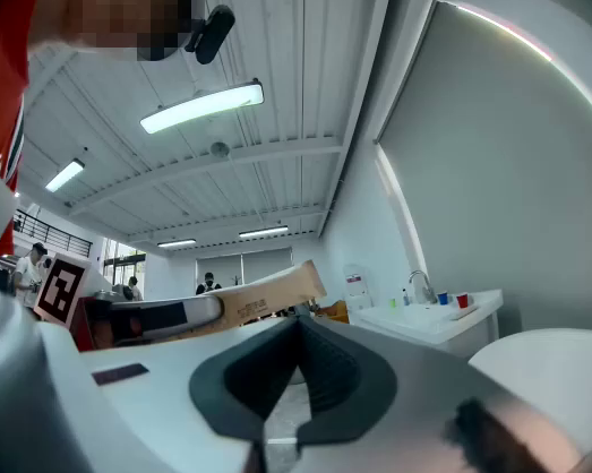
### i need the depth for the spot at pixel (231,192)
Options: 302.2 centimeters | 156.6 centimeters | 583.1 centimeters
302.2 centimeters

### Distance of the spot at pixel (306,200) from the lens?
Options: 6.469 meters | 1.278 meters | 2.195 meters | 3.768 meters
3.768 meters

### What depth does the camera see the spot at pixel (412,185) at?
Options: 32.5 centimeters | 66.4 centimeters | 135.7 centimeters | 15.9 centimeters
135.7 centimeters

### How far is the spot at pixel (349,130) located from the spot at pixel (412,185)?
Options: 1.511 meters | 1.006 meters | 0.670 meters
1.006 meters

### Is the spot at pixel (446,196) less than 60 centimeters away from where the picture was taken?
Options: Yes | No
No

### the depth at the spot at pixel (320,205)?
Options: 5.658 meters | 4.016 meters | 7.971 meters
4.016 meters

